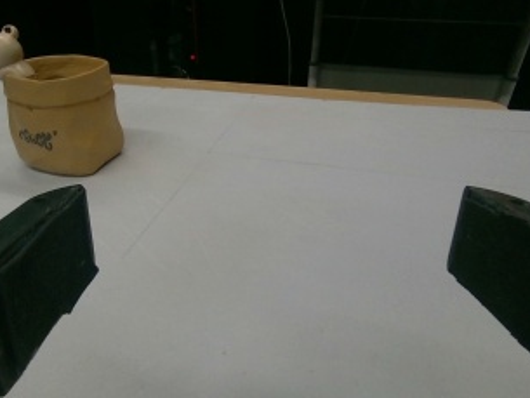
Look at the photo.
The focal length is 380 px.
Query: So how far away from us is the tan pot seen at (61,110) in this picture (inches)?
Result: Roughly 10.4 inches from the viewpoint.
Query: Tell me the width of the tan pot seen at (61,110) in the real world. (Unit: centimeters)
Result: I'd estimate 7.9 centimeters.
